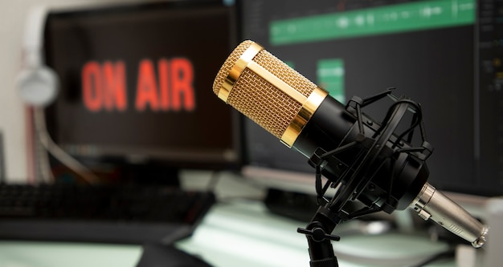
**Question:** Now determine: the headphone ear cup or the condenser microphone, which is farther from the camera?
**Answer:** It would be the headphone ear cup.

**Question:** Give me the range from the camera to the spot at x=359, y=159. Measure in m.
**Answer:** Around 0.561 m.

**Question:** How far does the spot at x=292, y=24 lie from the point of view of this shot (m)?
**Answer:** I'd say 0.887 m.

